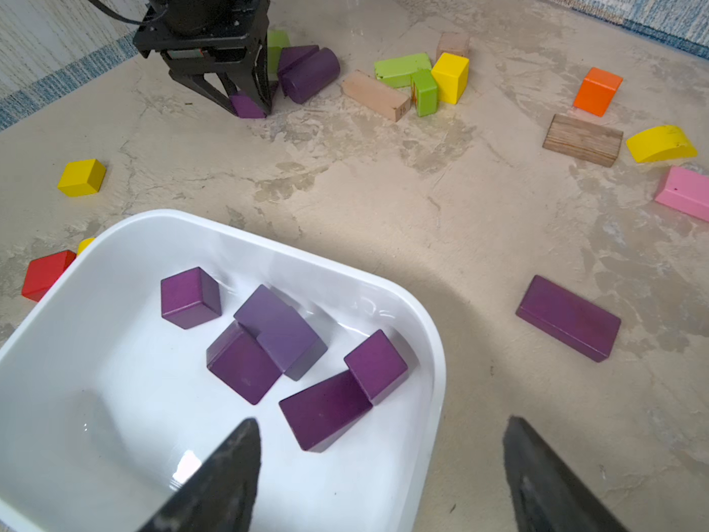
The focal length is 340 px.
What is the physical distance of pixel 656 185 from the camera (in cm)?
26.7

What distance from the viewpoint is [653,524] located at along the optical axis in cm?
18.2

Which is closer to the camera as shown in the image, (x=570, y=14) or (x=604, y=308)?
(x=604, y=308)

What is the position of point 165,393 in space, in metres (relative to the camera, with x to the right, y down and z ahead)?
(-0.132, 0.083, 0.258)

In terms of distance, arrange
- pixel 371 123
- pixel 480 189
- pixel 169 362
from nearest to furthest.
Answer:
pixel 169 362, pixel 480 189, pixel 371 123

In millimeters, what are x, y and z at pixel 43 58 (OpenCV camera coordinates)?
(-408, -257, 477)

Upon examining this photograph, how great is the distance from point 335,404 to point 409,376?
55 millimetres

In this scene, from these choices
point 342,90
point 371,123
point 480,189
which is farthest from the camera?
point 342,90

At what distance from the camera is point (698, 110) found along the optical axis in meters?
0.29

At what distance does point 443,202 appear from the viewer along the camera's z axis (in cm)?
29.3

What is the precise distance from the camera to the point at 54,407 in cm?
24.2

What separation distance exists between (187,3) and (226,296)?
0.672 ft

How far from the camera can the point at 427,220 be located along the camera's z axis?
0.944 feet

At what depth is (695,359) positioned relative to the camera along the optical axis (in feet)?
0.69

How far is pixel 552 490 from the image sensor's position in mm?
69

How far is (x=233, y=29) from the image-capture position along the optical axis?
27.0 cm

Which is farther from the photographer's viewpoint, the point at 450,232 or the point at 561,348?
the point at 450,232

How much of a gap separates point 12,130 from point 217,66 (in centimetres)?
31.3

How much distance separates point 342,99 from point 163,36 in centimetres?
16.7

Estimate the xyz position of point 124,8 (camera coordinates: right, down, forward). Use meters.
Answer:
(-0.321, -0.339, 0.495)

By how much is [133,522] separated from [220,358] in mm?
88

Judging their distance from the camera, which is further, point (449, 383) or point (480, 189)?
point (480, 189)

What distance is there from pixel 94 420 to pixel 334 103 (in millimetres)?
327
